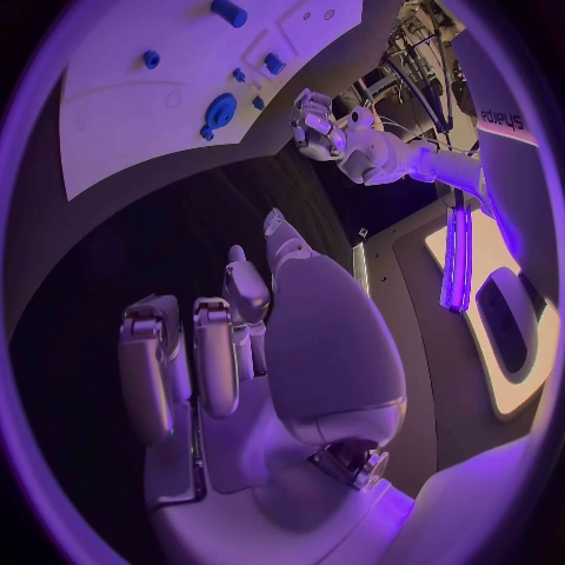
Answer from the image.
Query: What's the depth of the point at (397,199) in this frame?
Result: 83.4 inches.
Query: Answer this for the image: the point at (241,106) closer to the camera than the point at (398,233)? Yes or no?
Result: Yes.
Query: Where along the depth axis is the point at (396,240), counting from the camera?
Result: 78.7 inches.
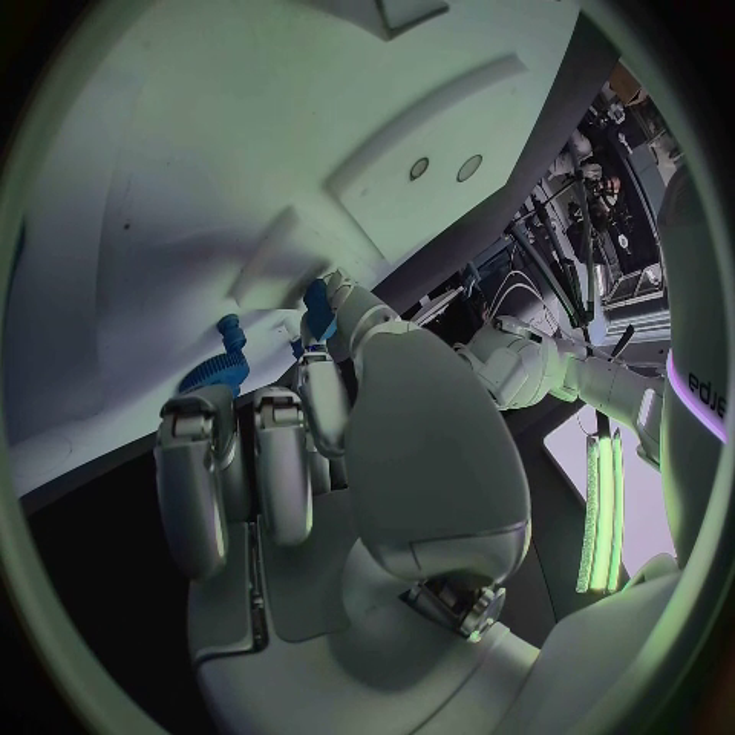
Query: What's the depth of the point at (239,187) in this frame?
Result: 2.0 inches.
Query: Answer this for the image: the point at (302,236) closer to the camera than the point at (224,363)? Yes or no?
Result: Yes.
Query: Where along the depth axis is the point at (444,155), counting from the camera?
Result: 3.2 inches.
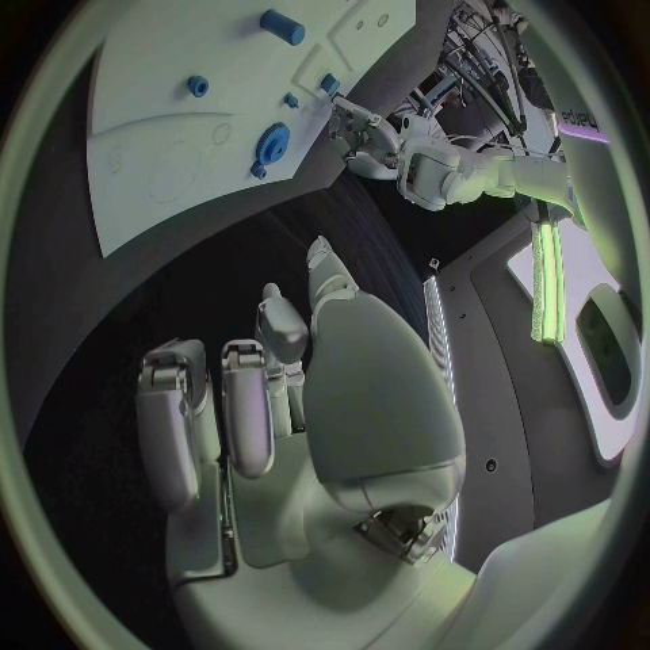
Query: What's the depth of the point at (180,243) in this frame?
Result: 8.8 inches.
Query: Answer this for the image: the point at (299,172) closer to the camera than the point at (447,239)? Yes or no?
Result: Yes.
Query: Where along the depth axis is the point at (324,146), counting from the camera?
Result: 14.8 inches.
